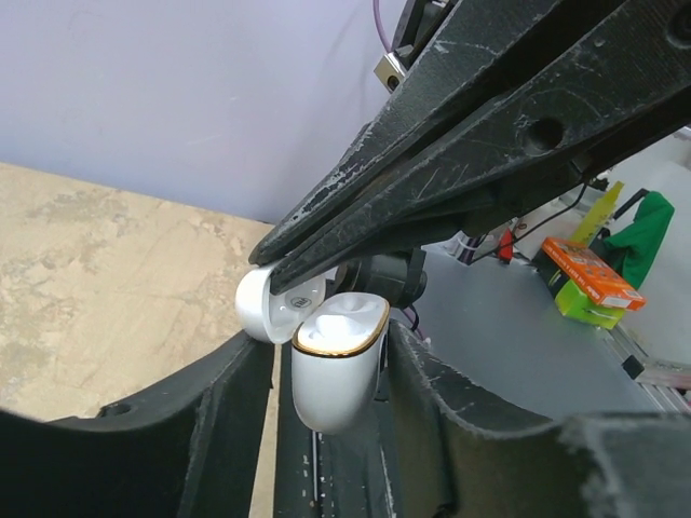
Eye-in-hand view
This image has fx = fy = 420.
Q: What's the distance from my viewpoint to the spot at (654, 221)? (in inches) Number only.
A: 64.0
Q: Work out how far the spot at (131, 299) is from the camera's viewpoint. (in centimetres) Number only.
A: 46.9
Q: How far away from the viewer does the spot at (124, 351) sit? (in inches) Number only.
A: 16.2
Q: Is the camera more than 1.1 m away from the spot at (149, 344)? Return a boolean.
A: false
